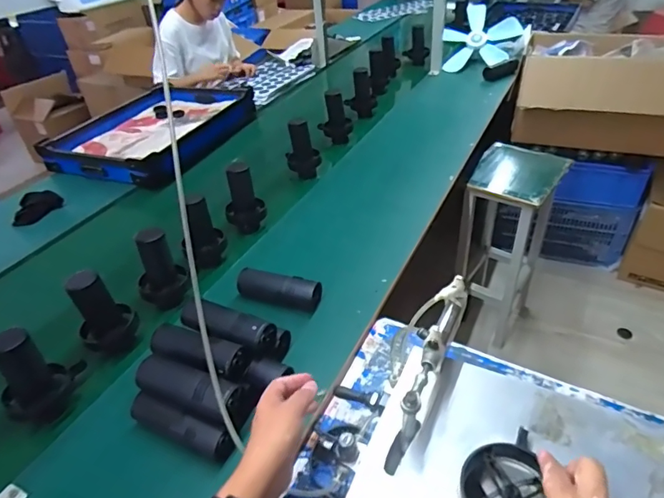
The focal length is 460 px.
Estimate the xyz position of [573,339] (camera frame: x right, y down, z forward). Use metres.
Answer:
(0.883, 0.332, 1.664)

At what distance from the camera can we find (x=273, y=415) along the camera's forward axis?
19.46 inches

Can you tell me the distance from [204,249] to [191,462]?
0.425m

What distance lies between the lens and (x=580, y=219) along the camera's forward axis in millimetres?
1879

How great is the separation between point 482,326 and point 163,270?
1247 mm

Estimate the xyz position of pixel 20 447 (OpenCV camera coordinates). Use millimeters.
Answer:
(-490, 312, 718)

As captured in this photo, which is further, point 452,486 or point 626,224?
point 626,224

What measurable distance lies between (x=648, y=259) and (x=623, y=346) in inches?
15.05

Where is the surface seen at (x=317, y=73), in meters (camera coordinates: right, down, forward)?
(-0.072, -0.854, 2.222)

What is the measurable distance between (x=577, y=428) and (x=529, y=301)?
1539 mm

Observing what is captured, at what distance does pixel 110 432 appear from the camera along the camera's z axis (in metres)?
0.706

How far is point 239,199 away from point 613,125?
136.8 cm

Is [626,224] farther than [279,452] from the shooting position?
Yes

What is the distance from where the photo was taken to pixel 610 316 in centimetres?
174.6

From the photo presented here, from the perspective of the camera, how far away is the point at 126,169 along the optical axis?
1.319 meters

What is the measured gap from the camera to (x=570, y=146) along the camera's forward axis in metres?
1.745

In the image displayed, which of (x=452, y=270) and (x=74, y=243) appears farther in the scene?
(x=452, y=270)

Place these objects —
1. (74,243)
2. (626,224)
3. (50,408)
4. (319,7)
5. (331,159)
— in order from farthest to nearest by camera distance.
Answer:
(319,7) > (626,224) > (331,159) > (74,243) > (50,408)

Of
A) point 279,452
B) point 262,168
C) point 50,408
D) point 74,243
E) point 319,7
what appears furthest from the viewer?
point 319,7

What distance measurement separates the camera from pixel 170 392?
65.7 cm

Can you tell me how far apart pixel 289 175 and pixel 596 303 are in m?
1.317

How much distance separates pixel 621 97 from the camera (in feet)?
5.197

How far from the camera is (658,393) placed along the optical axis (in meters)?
1.576
